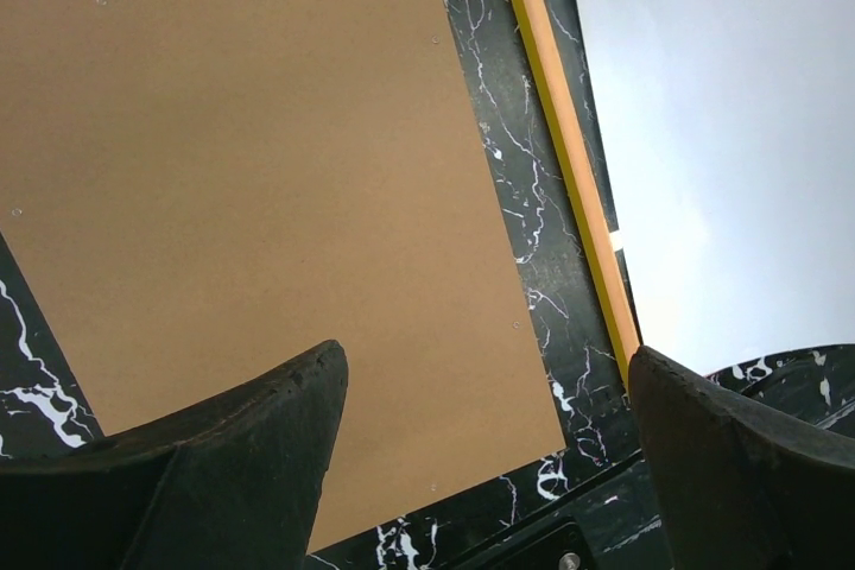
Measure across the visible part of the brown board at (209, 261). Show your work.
True span ≈ 30.2 cm
Edge pixels: (42, 308), (491, 183)
Span in pixels = sqrt((491 - 42)^2 + (308 - 183)^2) = 466 px
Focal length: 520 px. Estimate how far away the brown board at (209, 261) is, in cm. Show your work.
Distance from the camera = focal length * true span / span in pixels = 520 * 30.2 / 466 = 33.7 cm
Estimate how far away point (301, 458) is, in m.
0.115
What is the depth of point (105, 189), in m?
0.317
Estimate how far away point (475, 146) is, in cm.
37.1
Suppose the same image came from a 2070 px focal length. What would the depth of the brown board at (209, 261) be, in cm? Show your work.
Distance from the camera = focal length * true span / span in pixels = 2070 * 30.2 / 466 = 134.2 cm
